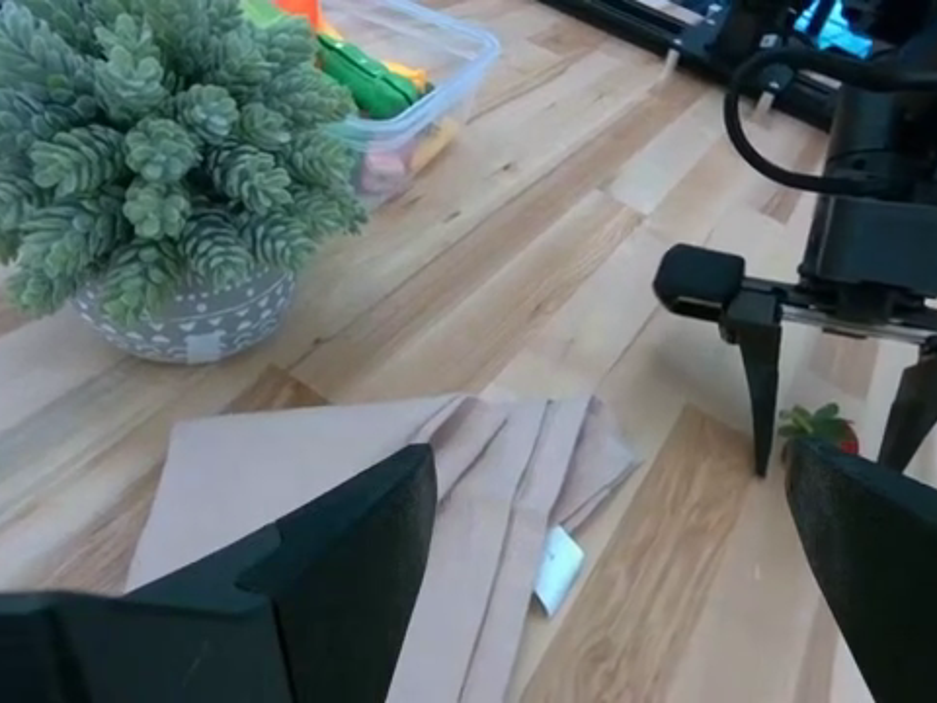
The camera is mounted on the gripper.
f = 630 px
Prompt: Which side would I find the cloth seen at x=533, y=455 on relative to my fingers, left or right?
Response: left

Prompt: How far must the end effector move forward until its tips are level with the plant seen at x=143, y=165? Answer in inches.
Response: 4.1 in

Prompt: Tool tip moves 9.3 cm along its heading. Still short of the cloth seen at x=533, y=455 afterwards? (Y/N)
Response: Y

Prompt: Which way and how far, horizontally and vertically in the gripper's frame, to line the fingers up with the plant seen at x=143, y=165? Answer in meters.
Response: 0.136 m left and 0.045 m up

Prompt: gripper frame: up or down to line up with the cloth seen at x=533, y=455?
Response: down

